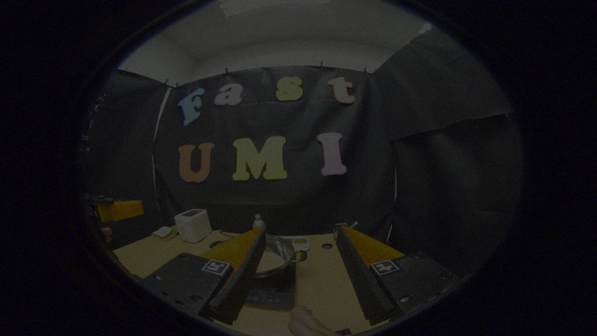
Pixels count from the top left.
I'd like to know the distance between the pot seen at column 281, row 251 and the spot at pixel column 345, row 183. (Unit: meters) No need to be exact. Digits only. 0.63
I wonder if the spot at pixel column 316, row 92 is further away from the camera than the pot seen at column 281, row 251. Yes.
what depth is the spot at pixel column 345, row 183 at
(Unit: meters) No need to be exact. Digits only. 0.94
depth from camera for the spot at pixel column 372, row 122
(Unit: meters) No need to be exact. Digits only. 0.96
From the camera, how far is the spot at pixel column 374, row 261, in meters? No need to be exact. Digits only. 0.08
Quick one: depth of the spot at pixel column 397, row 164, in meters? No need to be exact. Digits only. 0.87
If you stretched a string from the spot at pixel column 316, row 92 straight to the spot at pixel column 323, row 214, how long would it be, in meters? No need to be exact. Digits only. 1.01
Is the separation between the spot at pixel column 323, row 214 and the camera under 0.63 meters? No.
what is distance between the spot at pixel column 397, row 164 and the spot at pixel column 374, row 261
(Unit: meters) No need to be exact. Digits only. 1.01
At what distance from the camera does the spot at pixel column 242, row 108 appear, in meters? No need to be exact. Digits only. 0.98
